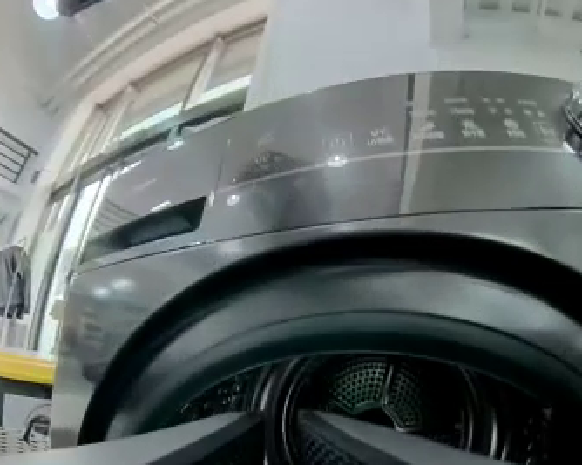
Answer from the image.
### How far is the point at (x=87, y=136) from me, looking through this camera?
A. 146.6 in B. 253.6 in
A. 146.6 in

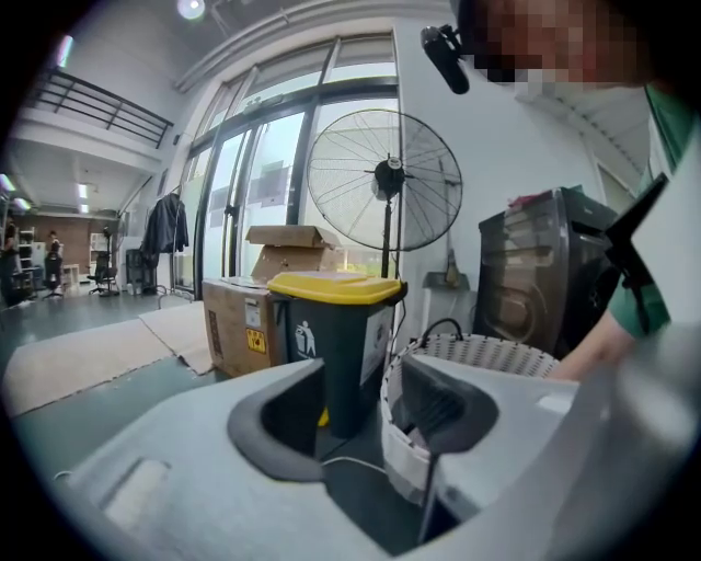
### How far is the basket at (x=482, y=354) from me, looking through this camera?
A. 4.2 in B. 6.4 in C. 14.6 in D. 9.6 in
C. 14.6 in

